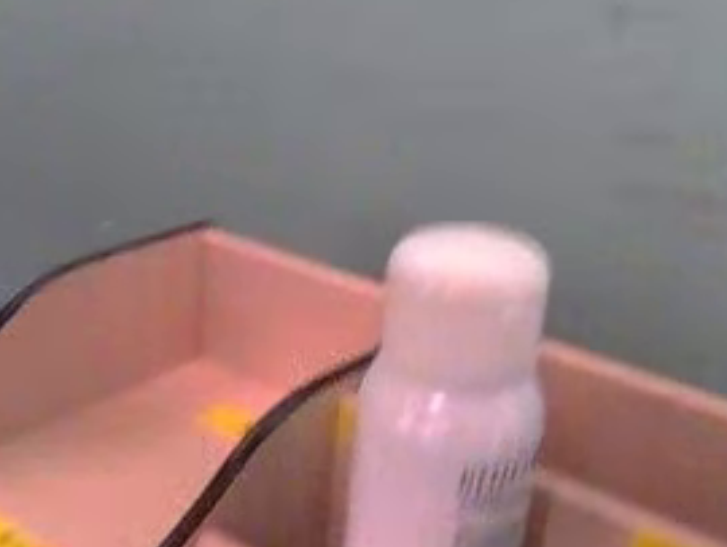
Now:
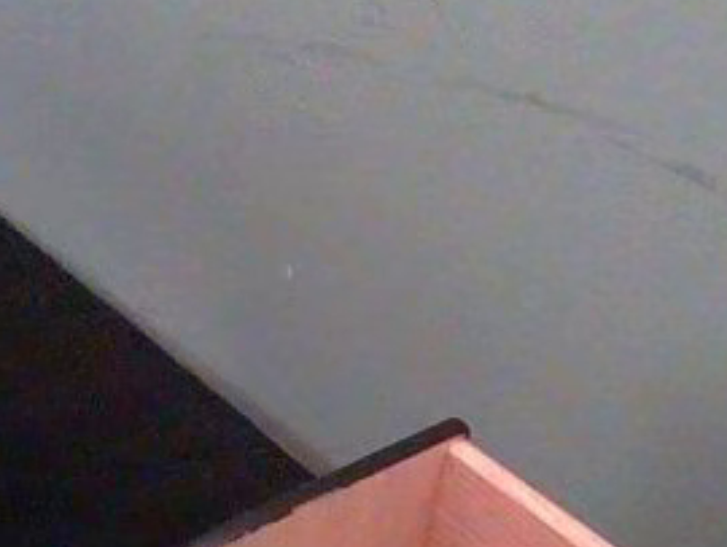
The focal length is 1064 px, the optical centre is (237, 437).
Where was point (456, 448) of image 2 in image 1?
[208, 235]
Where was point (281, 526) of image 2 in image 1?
[108, 268]
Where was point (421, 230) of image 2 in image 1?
[189, 171]
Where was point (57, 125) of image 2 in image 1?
out of view
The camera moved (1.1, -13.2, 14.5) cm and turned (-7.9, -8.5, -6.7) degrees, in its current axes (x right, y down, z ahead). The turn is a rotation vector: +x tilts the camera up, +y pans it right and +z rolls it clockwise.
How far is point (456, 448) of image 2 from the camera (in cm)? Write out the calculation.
Same point in image 1: (208, 235)
Lens distortion: small
Corrected for the turn = (208, 235) rotated by (7.9, 8.5, 6.7) degrees = (402, 83)
Shift in y = 83 − 448 = -365 px
Pixels from centre = 83 − 437 = -354 px
Depth = (focal length × move down − pixels from centre × move ahead) / shift = (1064 × (-13.2) − (-354) × 14.5) / (-365) = (-14044.8 − (-5133)) / (-365) = -8911.8 / (-365) = 24.4 cm
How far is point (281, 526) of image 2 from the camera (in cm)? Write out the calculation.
Same point in image 1: (108, 268)
Lens distortion: small
Corrected for the turn = (108, 268) rotated by (7.9, 8.5, 6.7) degrees = (295, 110)
Shift in y = 110 − 526 = -416 px
Pixels from centre = 110 − 437 = -327 px
Depth = (focal length × move down − pixels from centre × move ahead) / shift = (1064 × (-13.2) − (-327) × 14.5) / (-416) = (-14044.8 − (-4741.5)) / (-416) = -9303.3 / (-416) = 22.4 cm
